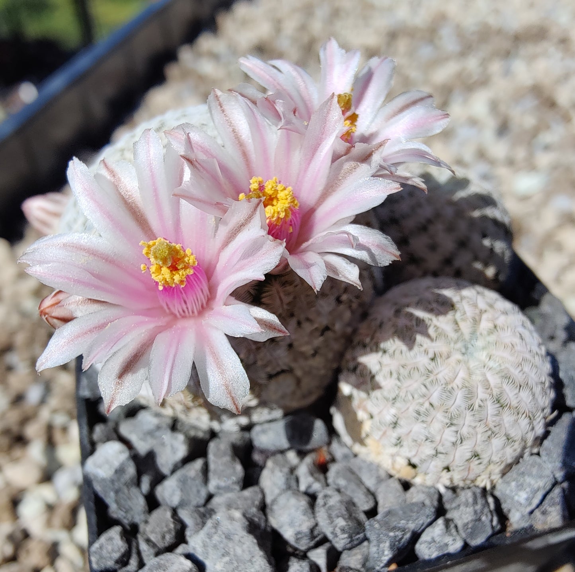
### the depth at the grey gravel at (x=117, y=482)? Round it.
12 cm.

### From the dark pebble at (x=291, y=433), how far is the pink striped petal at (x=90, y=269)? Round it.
4 cm.

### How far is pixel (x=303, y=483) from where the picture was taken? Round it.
12 cm.

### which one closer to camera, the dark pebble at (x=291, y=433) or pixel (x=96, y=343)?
Pixel (x=96, y=343).

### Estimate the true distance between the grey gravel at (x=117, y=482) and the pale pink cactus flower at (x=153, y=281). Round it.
4 cm.

